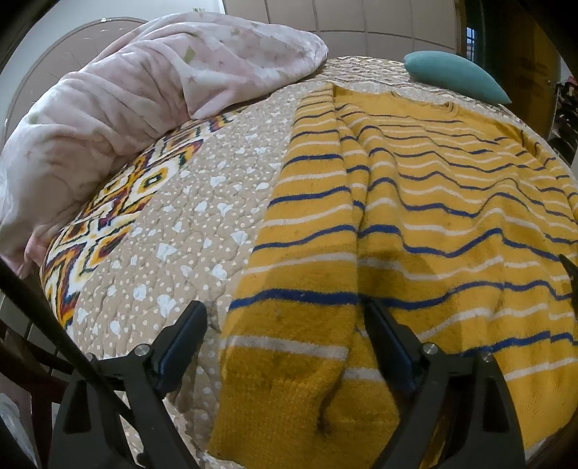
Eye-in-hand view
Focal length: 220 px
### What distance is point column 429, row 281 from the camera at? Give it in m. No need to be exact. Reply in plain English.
Along the camera's viewing axis, point column 429, row 281 is 0.11 metres out.

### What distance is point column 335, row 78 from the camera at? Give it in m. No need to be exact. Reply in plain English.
Along the camera's viewing axis, point column 335, row 78 is 0.53 metres out.

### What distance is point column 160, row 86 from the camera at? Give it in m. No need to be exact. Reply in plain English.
Along the camera's viewing axis, point column 160, row 86 is 0.31 metres out.

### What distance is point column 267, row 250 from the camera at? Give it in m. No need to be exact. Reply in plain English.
Along the camera's viewing axis, point column 267, row 250 is 0.12 metres out.

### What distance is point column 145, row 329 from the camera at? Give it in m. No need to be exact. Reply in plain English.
Along the camera's viewing axis, point column 145, row 329 is 0.11 metres out.

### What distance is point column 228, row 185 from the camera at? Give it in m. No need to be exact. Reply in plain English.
Along the camera's viewing axis, point column 228, row 185 is 0.21 metres out.

